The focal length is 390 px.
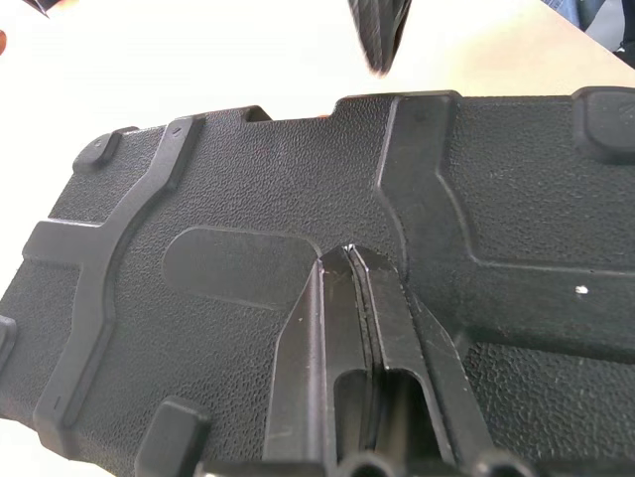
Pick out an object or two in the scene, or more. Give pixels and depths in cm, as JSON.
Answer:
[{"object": "closed black tool case", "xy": [199, 299], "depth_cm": 12.2}]

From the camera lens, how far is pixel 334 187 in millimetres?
124

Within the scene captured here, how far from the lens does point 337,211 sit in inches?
4.67

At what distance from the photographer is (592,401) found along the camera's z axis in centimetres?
8.0

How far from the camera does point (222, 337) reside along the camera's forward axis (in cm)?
11.3

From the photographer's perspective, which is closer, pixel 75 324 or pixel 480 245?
pixel 480 245

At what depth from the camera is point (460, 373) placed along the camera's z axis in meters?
0.06

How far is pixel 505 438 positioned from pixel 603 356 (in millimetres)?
28

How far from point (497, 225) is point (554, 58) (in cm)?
13.2

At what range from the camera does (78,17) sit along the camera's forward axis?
1.402ft

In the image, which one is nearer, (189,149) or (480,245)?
(480,245)

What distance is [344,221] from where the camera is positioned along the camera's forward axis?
11.6cm

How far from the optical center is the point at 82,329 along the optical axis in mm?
133

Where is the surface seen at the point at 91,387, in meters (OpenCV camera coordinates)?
(-0.072, 0.047, 0.124)

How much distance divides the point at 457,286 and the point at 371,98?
0.07 metres

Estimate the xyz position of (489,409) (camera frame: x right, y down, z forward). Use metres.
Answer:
(0.037, 0.037, 0.083)

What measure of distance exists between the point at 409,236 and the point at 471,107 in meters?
0.05

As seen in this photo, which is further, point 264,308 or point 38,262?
point 38,262
